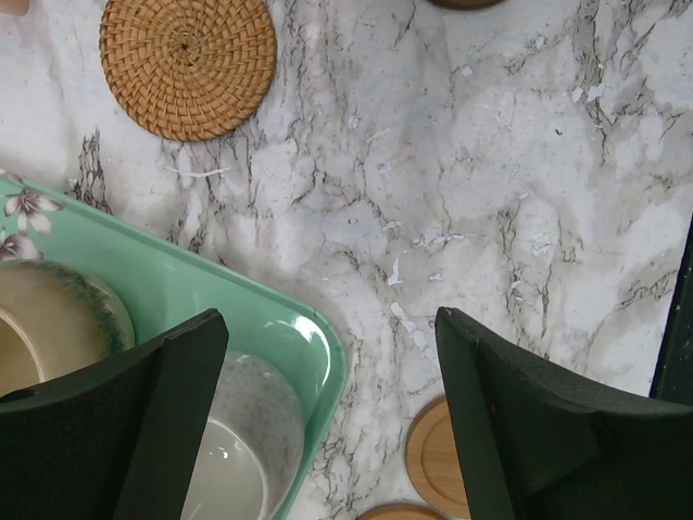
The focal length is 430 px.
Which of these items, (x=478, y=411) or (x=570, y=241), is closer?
(x=478, y=411)

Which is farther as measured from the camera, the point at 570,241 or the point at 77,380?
the point at 570,241

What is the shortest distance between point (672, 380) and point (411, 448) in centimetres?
17.4

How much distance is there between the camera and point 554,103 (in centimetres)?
25.4

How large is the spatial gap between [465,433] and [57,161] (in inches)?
11.48

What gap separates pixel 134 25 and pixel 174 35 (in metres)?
0.025

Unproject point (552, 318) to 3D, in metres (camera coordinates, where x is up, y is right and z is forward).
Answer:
(-0.037, 0.131, 0.268)

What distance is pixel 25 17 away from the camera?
264 mm

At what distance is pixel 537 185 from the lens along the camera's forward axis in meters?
0.260

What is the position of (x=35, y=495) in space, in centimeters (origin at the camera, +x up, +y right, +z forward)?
(-3.4, -4.5, 6.2)

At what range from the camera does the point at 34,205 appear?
0.273m

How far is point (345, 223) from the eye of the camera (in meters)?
0.268

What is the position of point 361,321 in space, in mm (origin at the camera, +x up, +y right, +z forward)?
(-40, 9, 275)

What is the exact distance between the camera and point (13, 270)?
0.694 feet

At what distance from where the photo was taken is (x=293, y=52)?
25.8cm

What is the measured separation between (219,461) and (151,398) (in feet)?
0.567

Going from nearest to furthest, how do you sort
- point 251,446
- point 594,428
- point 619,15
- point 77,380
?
point 594,428 → point 77,380 → point 251,446 → point 619,15

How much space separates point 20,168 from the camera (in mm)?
275

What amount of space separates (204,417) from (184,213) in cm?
17.5

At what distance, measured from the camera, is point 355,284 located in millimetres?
272

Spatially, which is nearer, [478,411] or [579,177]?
[478,411]

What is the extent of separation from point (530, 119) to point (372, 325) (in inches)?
6.27

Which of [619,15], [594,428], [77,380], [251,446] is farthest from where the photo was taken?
[619,15]
